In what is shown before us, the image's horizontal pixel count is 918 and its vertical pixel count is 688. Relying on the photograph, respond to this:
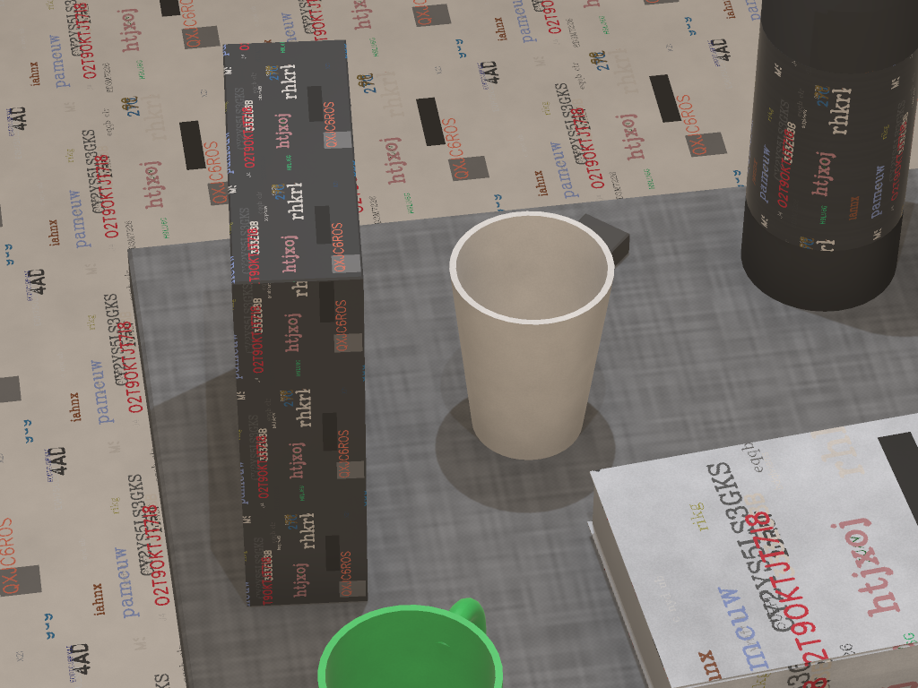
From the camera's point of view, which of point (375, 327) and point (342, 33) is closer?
point (375, 327)

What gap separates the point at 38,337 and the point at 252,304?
1179 mm

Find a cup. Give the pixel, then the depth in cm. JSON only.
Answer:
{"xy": [530, 357], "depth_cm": 166.0}

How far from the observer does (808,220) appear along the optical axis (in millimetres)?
1751

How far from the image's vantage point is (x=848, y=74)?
1.69 meters

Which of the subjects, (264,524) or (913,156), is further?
(913,156)

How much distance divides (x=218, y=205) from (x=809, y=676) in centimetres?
125.8

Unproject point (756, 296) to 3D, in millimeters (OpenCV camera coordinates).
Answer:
(143, -23, 1797)

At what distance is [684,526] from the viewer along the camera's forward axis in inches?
64.70

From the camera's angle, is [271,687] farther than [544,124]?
No

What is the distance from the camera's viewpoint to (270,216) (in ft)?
5.06

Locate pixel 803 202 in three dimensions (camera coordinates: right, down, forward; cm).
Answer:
(16.1, -6.7, 174.4)

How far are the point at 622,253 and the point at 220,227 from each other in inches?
38.93

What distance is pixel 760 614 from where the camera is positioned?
160.7 cm

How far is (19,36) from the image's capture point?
114.98 inches

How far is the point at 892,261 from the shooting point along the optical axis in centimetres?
179.3

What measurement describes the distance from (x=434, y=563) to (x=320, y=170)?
0.21 m

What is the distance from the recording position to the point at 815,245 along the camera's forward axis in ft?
5.78
